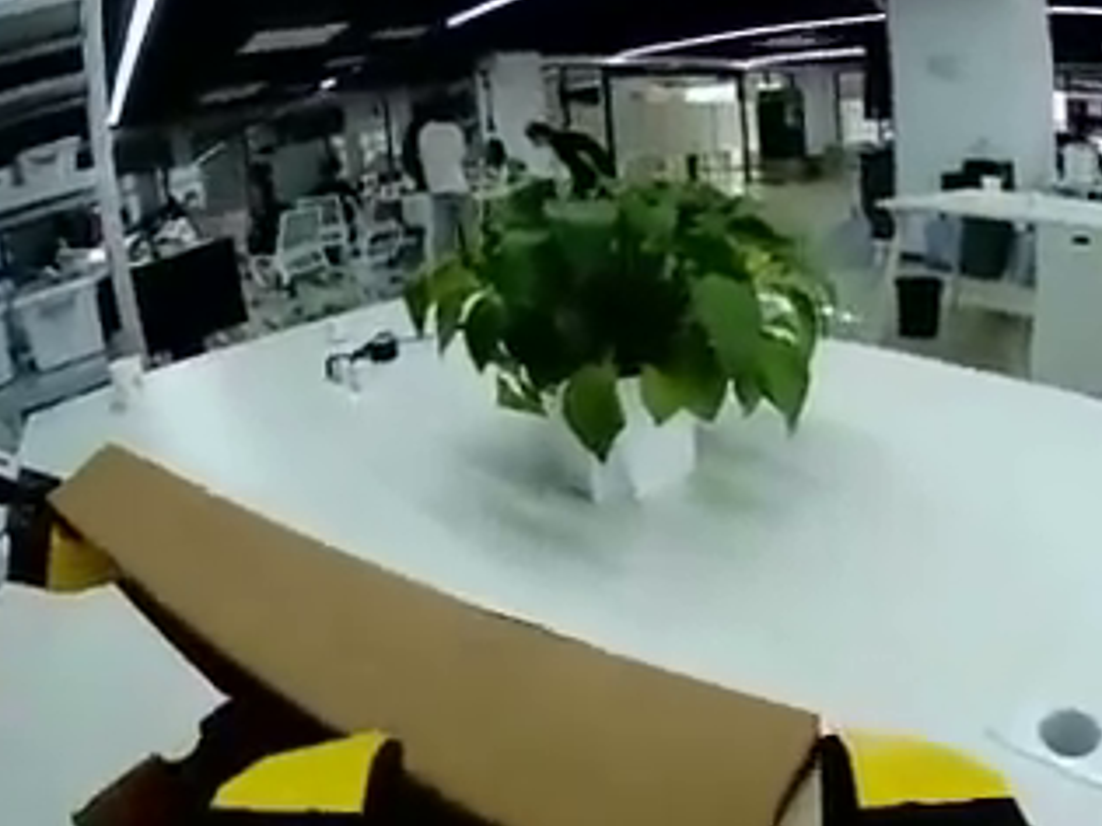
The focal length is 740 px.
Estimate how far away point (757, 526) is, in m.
0.622
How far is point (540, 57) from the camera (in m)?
5.637
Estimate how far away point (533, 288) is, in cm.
55.0
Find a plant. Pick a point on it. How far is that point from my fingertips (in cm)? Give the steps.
Where the fingertips would meet: pixel (670, 724), depth ≈ 12.8 cm
Plant: pixel (662, 285), depth ≈ 56.8 cm
Forward = object depth - fingertip depth = 56.8 - 12.8 = 44.0 cm
Right of the fingertips ≈ 3.1 cm
Down from the fingertips ≈ -16.3 cm
Straight-line distance = √(forward² + right² + down²) = √(44.0² + 3.1² + (-16.3)²) = 47.0 cm
